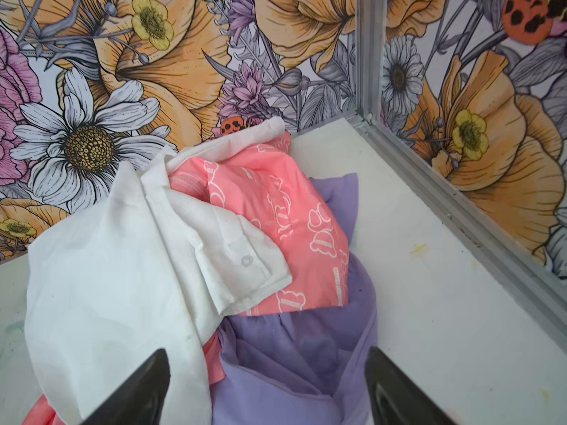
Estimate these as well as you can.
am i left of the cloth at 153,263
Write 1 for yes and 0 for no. 0
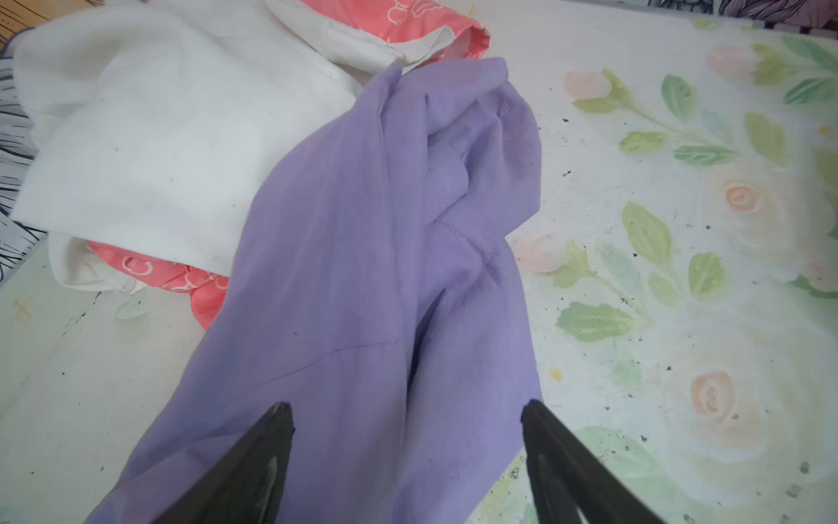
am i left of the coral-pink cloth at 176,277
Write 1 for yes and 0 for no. 0
